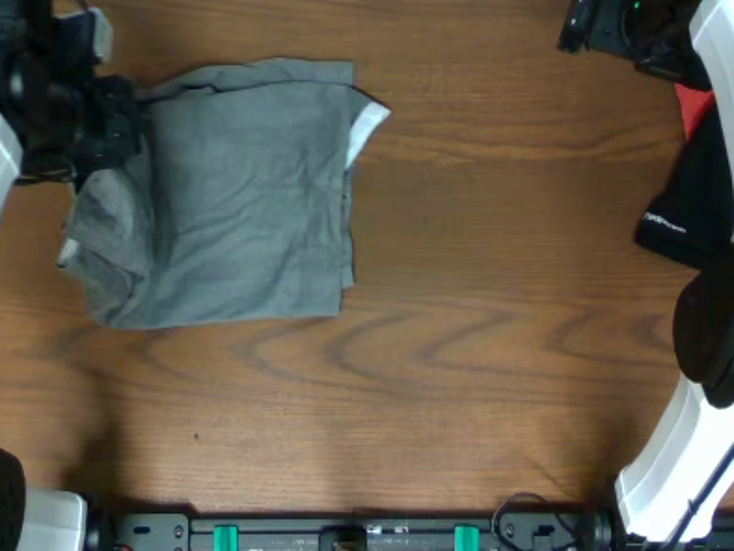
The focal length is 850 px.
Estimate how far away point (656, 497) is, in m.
0.63
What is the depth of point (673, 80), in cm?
74.8
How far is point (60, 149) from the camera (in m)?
0.63
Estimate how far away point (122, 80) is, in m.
0.66
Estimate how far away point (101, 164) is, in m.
0.69
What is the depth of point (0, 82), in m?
0.49
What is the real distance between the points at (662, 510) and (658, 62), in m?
0.37
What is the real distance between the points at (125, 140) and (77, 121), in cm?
4.3
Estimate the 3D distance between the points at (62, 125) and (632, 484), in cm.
51.8
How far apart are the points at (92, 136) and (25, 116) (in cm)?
12.7
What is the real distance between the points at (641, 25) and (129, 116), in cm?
41.7
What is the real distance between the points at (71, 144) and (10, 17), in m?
0.11
